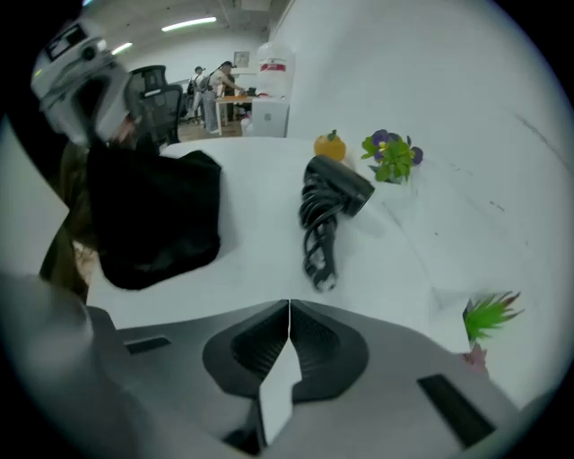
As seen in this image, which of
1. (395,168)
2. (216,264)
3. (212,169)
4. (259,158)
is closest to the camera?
(216,264)

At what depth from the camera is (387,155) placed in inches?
7.50

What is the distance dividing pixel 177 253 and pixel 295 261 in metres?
0.160

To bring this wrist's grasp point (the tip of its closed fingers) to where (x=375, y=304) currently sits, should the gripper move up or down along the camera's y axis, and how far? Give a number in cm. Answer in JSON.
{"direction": "down", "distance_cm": 4.8}

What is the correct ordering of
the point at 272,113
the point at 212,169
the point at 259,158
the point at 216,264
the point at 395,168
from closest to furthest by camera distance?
1. the point at 216,264
2. the point at 395,168
3. the point at 212,169
4. the point at 259,158
5. the point at 272,113

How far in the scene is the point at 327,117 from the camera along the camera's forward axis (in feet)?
1.474

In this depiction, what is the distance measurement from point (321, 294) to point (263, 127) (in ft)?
4.274

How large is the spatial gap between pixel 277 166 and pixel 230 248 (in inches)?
9.50

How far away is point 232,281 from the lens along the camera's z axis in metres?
0.153

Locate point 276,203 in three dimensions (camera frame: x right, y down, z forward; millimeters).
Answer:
(-21, -53, 240)

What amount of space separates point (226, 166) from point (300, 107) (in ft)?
2.576

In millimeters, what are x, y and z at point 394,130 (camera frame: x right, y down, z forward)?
(238, -230, 215)

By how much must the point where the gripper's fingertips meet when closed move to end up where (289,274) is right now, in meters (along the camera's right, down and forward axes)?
(0.008, 0.002, 0.062)

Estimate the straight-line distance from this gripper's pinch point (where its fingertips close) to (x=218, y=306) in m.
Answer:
0.084

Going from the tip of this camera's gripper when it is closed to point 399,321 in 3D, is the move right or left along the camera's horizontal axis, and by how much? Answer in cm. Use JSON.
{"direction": "right", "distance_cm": 17.0}

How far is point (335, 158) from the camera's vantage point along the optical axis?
0.363m

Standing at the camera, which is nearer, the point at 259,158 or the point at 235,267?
the point at 235,267

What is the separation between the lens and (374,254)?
0.206 meters

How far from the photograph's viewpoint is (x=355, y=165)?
36.2 cm

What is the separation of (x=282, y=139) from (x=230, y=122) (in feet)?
12.466

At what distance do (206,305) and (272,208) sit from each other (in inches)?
6.82

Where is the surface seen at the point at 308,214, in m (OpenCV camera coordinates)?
(0.026, -0.023, 0.179)

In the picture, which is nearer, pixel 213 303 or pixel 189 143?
pixel 213 303

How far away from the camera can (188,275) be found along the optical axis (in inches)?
5.70

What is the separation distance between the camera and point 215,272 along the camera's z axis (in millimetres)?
155

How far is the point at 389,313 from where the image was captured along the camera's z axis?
0.150 metres
